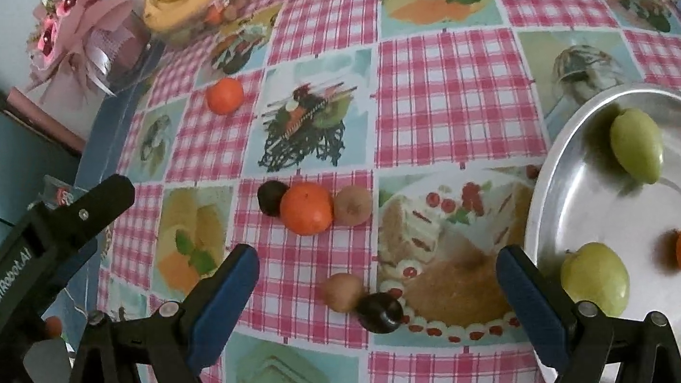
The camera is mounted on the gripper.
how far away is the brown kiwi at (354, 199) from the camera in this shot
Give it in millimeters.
176
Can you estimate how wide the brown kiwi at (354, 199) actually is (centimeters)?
2.3
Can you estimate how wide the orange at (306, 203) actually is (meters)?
0.034
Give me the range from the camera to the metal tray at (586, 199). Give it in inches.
6.0
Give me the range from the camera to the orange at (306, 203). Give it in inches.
6.9
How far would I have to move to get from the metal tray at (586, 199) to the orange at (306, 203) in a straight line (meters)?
0.178
